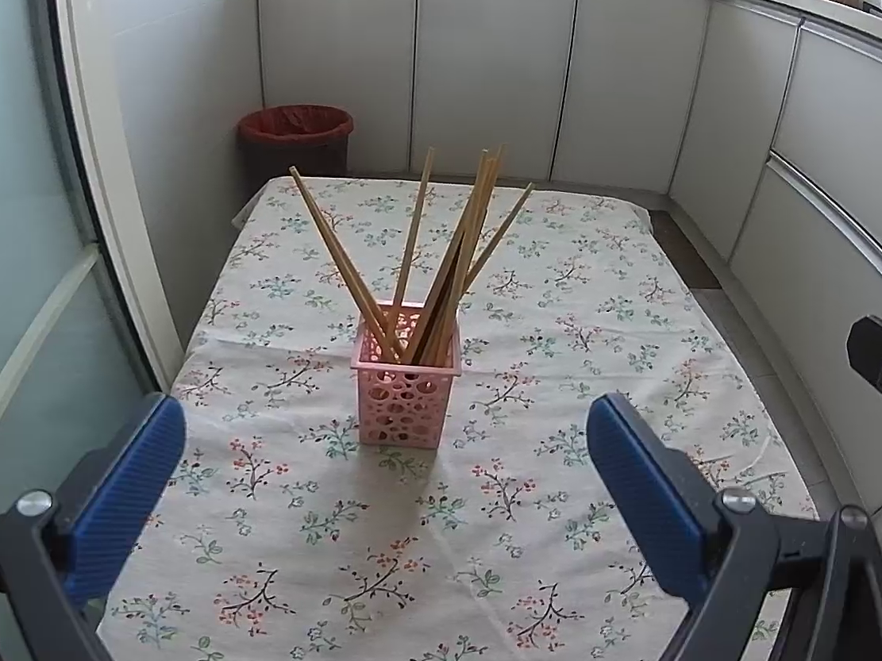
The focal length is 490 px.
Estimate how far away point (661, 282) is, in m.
0.573
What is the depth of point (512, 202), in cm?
72.4
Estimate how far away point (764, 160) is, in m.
0.839
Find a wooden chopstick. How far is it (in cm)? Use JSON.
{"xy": [350, 275], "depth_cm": 35.7}
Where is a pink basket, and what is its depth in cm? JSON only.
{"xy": [403, 401], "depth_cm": 35.5}
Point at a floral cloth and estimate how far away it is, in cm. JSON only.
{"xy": [315, 597], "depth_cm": 27.5}
